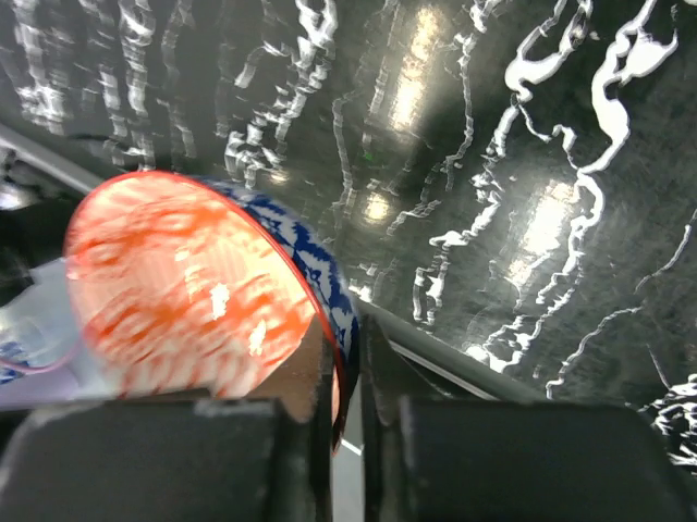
[INFO] true distance the spot at pixel (346, 122) to the spot at pixel (168, 126): 167 millimetres
[INFO] nearer the camera, the spot at pixel (168, 126) or the spot at pixel (346, 122): the spot at pixel (346, 122)
[INFO] nearest to cam (the spot at pixel (677, 124)|the spot at pixel (444, 65)): the spot at pixel (677, 124)
